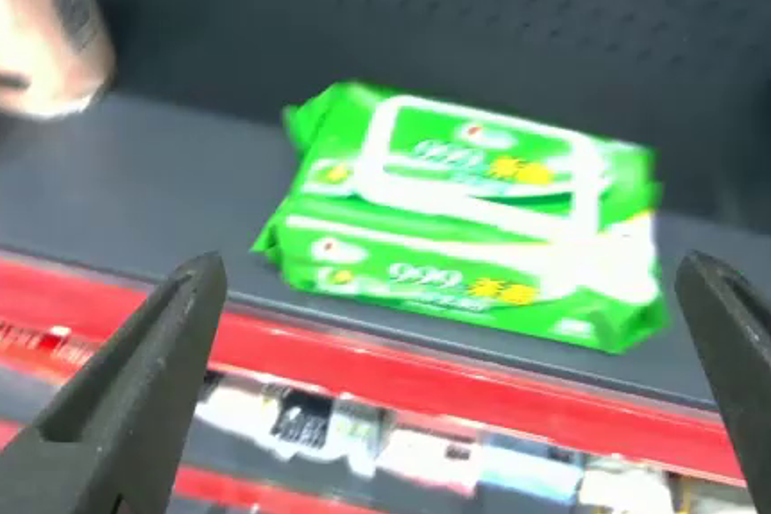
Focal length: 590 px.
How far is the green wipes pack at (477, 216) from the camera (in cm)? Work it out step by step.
Physical span ≈ 17.5 cm
Opposite edges: (293, 179), (654, 252)
Apparent span = √((654 − 293)² + (252 − 179)²) = 368 px
Distance from the camera = focal length × physical span / apparent span = 590 × 17.5 / 368 = 28.1 cm
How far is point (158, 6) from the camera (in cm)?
44.6
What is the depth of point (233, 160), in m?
0.37
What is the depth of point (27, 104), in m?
0.36
